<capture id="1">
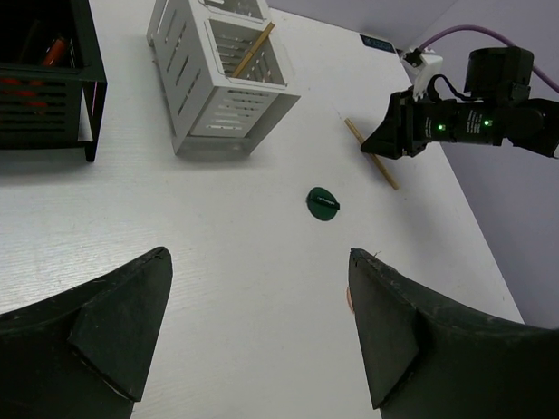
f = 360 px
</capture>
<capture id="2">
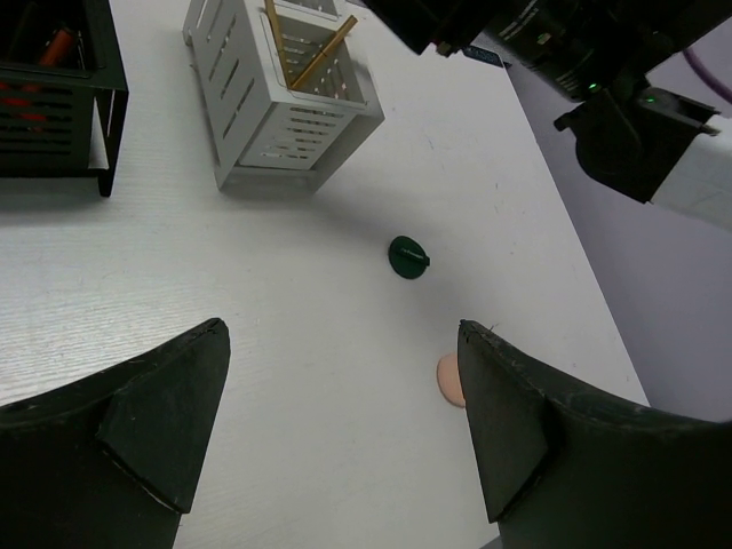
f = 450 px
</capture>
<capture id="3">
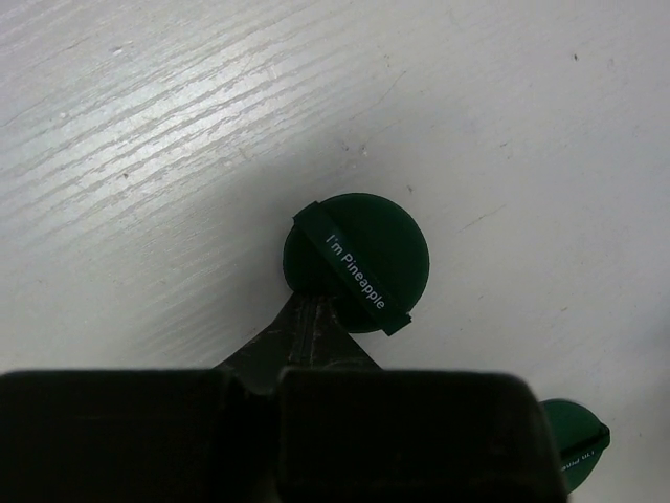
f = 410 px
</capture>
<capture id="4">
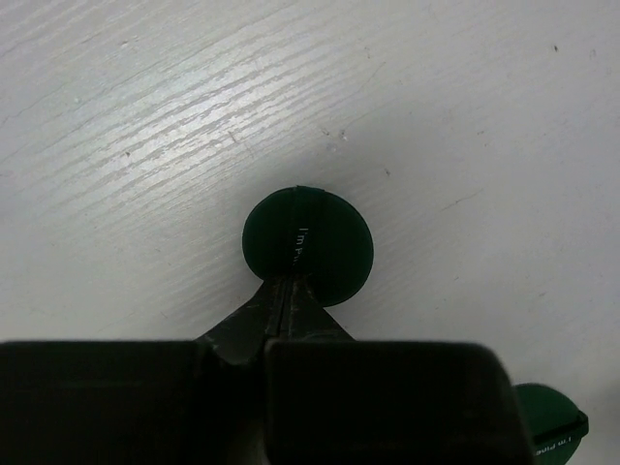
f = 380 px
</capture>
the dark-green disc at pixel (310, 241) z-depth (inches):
5.4
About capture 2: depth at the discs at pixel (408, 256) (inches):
20.0
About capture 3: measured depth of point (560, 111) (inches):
6.2
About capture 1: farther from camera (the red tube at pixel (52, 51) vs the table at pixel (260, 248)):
table
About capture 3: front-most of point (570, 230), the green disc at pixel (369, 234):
green disc at pixel (369, 234)
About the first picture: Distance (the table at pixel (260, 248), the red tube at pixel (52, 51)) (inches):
11.4
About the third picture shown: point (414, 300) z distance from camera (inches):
5.6
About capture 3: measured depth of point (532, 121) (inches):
6.1
